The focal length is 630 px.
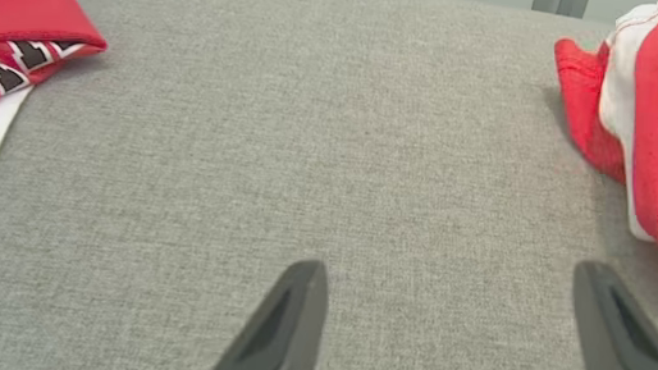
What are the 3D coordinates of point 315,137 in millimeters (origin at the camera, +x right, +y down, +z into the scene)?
(-5, -19, 259)

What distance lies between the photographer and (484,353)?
0.180 m

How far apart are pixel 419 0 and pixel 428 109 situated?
14.7cm

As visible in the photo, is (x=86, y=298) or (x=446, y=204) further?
(x=446, y=204)

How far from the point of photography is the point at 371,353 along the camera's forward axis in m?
0.180

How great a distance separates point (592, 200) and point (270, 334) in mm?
186

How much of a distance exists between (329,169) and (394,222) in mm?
36

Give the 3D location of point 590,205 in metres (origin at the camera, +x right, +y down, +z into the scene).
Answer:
(0.103, 0.007, 0.234)

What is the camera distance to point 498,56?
33.6 centimetres

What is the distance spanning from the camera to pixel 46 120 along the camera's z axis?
260mm

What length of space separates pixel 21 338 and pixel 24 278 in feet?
0.073

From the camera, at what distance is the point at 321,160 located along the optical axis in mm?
249

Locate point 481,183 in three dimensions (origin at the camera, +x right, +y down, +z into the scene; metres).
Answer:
(0.060, -0.001, 0.242)

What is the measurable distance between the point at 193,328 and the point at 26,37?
0.153 metres

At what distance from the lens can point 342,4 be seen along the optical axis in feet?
1.250

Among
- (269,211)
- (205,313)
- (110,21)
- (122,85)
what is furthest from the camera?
(110,21)

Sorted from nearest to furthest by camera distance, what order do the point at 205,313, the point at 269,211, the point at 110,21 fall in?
the point at 205,313
the point at 269,211
the point at 110,21

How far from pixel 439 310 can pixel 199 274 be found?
76 mm

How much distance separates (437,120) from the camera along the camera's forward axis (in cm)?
27.6

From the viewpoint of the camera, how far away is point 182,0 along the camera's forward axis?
14.27 inches

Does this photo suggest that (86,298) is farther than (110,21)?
No

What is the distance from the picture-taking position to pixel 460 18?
1.256 feet

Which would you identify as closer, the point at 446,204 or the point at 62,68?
the point at 446,204
